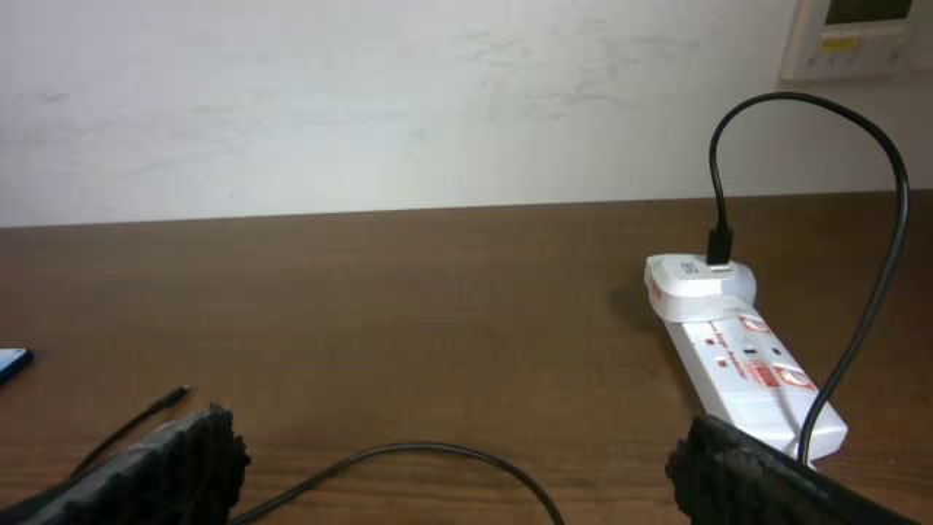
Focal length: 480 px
How much more must the gripper move forward for its fingers to be level with the white adapter near (752, 385) in cm? Roughly is fine.
Answer: 16 centimetres
Is the gripper currently to the right of the white adapter near (752, 385), so that it must move left? Yes or no?
Answer: no
